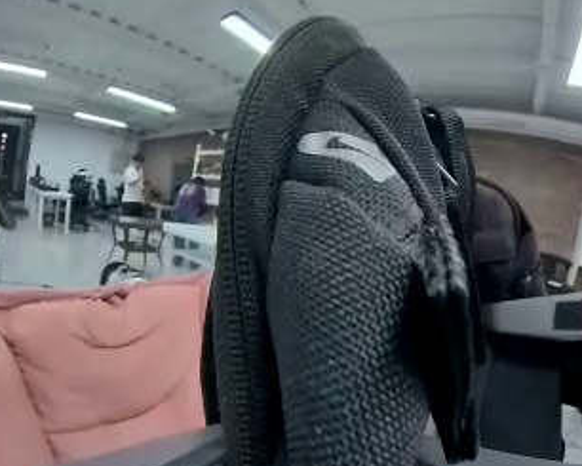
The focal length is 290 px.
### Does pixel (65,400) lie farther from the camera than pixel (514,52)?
nope

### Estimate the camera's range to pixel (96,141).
5.33 meters

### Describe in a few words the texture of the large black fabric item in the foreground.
Coarse woven mesh

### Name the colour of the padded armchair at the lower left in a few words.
Salmon pink

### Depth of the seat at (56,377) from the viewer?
0.33 meters

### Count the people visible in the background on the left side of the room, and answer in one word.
Two

